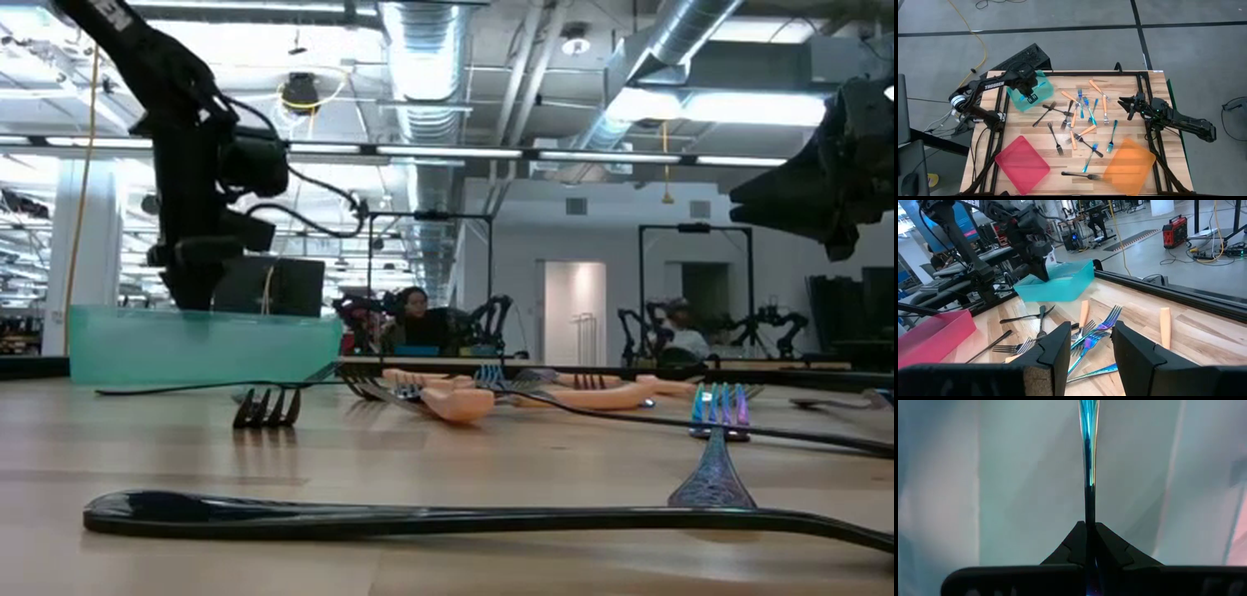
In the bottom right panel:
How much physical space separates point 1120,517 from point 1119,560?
99 millimetres

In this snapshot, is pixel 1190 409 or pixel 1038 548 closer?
pixel 1190 409

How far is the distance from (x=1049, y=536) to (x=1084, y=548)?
0.338ft

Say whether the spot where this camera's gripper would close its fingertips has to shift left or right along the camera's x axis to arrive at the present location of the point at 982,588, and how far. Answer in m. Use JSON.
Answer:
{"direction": "left", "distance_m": 0.029}

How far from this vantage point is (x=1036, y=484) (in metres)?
0.160

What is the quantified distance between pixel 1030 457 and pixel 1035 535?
0.073 m

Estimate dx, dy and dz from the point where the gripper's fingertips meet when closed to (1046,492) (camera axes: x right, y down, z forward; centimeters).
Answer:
(-3.5, -2.5, 5.1)

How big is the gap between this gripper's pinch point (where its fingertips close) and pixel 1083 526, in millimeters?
13

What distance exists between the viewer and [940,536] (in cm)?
18.0

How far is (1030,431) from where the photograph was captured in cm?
15.2

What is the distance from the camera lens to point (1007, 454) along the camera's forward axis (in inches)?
6.20

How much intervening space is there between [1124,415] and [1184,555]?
0.135 m

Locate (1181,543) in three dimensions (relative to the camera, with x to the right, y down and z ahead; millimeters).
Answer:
(98, 40, 159)

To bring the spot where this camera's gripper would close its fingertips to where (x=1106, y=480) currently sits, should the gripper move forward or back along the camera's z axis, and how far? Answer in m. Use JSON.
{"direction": "forward", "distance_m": 0.043}

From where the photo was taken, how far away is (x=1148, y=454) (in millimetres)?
145

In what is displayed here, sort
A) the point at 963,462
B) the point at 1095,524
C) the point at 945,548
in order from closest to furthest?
the point at 1095,524, the point at 963,462, the point at 945,548

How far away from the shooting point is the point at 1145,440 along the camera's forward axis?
0.471ft

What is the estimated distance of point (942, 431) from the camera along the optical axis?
156mm

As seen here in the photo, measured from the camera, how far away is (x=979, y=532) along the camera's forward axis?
0.174m

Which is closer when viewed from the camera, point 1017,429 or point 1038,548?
point 1017,429

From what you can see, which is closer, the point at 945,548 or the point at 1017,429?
the point at 1017,429

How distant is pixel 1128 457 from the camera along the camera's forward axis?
5.80 inches

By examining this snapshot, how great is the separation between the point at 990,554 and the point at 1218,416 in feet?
0.776

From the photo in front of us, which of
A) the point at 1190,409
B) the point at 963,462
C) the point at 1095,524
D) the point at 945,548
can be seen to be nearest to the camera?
the point at 1095,524

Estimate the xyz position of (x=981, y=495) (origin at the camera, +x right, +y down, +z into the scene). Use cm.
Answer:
(-8.8, -0.4, 16.7)

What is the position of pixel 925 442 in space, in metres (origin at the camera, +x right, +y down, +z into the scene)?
(-0.136, -0.053, 0.160)

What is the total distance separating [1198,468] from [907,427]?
257 millimetres
